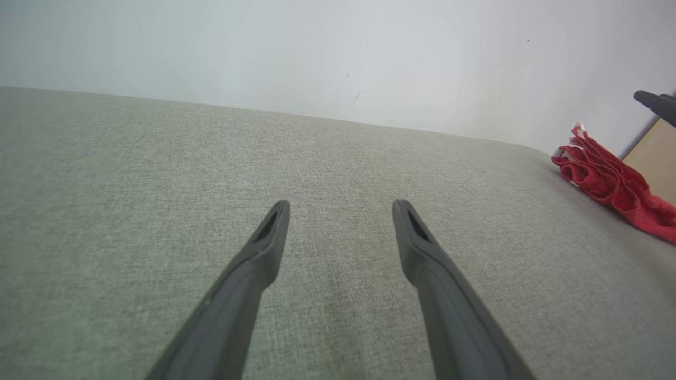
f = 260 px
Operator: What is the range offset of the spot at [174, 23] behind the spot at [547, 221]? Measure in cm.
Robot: 13
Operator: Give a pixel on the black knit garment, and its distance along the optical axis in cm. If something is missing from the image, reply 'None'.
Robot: None
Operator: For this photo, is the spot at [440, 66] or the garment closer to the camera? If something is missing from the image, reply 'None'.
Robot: garment
